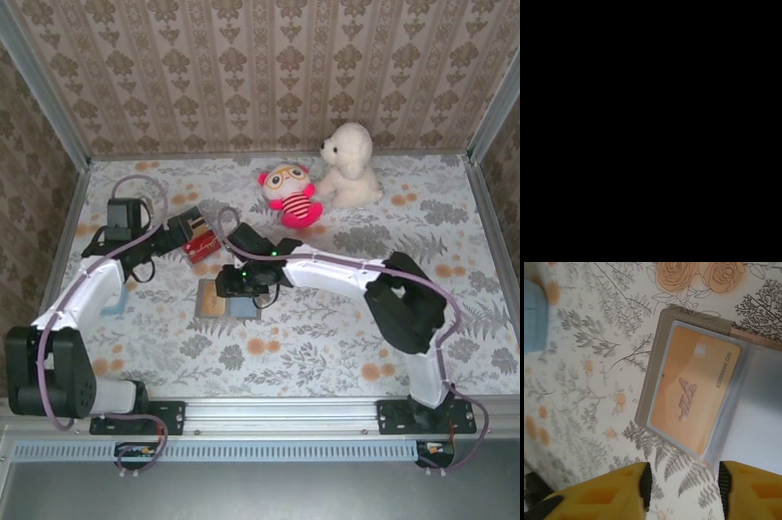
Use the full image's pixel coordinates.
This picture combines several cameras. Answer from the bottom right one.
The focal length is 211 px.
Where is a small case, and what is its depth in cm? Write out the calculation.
Pixel: (525, 313)
Edges: (528, 280), (528, 352)
Size in pixels = 352 - 280 = 72 px
True size ≈ 8.4 cm
Distance = focal length * true size / size in pixels = 211 * 8.4 / 72 = 24.6 cm
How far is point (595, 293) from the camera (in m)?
0.210
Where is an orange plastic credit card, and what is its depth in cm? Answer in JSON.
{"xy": [695, 407], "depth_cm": 15.7}
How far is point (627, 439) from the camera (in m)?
0.215
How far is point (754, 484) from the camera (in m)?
0.069
